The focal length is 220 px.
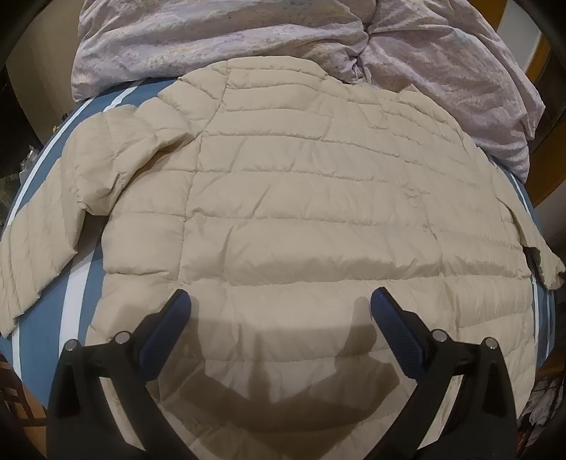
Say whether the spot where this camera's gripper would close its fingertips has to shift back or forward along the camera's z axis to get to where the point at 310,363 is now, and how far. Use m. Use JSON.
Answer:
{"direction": "back", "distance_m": 0.025}

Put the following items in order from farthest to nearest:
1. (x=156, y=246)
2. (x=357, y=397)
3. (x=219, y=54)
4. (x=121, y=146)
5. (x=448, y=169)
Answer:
(x=219, y=54) → (x=448, y=169) → (x=121, y=146) → (x=156, y=246) → (x=357, y=397)

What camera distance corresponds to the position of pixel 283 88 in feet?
0.710

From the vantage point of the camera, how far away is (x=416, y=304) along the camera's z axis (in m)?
0.123

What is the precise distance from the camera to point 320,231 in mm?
141

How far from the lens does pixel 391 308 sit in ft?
0.289

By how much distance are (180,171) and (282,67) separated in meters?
0.203

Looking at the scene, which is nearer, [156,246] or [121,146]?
[156,246]

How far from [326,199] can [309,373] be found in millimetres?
117

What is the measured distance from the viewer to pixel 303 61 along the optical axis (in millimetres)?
245

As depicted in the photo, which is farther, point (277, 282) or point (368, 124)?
point (368, 124)

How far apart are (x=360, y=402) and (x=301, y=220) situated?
12.5 centimetres

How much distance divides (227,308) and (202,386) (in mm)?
51

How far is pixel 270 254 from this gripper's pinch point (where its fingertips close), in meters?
0.021

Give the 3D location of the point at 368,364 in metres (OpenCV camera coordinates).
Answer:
(0.051, 0.080, 0.105)

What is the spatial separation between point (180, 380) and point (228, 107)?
24.6 centimetres

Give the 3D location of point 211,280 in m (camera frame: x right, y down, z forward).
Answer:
(-0.042, 0.030, 0.124)

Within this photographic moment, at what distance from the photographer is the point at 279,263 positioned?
129mm

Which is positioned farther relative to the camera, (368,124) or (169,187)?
(368,124)

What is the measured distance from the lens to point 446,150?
0.237 meters

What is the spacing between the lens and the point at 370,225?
0.488 ft

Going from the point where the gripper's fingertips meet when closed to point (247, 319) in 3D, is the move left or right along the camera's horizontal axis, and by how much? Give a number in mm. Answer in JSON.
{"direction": "left", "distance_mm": 19}

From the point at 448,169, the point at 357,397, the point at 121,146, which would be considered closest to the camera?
the point at 357,397

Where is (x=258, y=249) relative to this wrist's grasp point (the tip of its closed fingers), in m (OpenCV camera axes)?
(-0.014, -0.024, 0.002)

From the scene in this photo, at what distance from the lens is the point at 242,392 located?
0.311 feet

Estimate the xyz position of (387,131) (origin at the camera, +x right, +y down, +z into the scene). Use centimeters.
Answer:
(12.6, -12.0, 22.0)

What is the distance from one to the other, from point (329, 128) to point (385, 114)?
0.105 m
